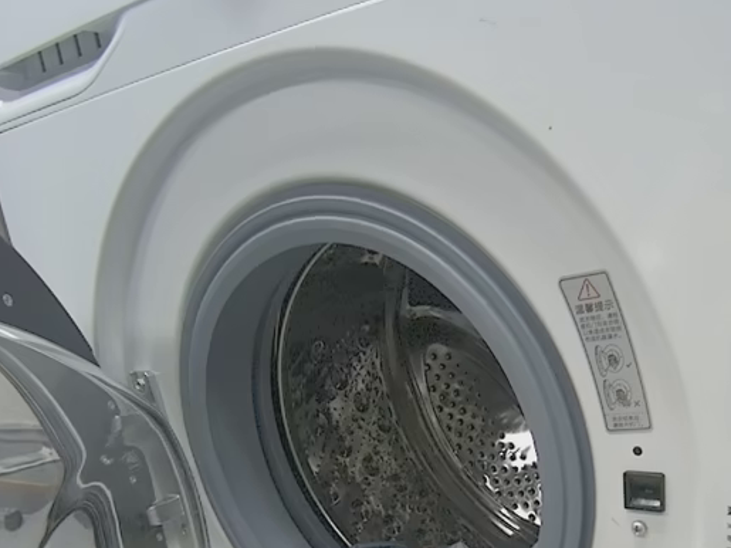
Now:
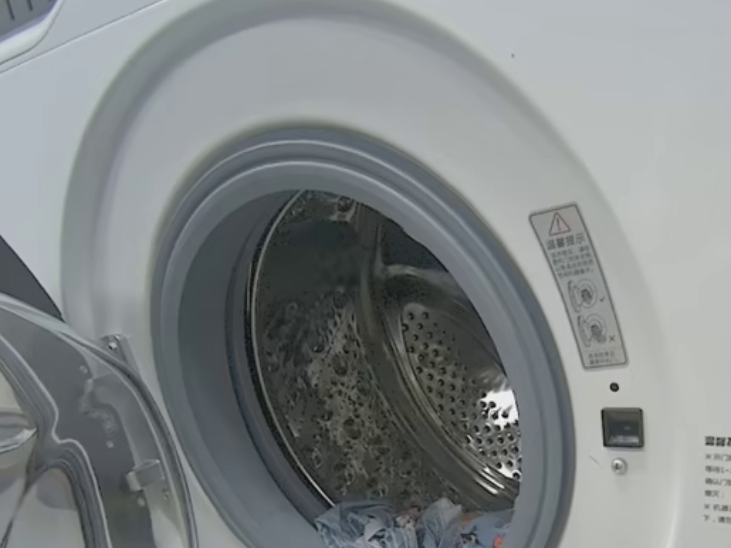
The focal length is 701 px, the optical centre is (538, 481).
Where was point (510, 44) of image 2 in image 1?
[547, 117]
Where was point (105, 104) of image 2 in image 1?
[148, 151]
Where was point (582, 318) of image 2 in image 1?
[608, 382]
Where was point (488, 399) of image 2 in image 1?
[507, 440]
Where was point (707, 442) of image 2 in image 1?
[730, 511]
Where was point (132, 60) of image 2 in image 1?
[176, 111]
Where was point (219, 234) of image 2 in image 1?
[251, 280]
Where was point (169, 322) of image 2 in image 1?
[197, 363]
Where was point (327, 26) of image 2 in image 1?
[368, 89]
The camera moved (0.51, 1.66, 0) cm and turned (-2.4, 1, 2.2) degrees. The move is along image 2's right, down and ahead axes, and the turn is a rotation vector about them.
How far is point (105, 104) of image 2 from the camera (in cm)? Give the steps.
In image 1: (148, 151)
Lens distortion: too large to triangulate
Depth by eye ≈ 42.8 cm
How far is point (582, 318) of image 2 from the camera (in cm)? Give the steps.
In image 1: (608, 382)
Lens distortion: small
With the camera's turn undone = (608, 382) rotated by (2.4, -1, -2.2) degrees = (592, 350)
Disparity in y = 350 - 318 = 32 px
Pixels from centre = 350 - 481 = -131 px
Depth = (focal length * move down - pixels from centre * move ahead) / disparity = (701 * 1.66 - (-131) * 0) / 32 = (1163.66 - 0) / 32 = 1163.66 / 32 = 36.4 cm
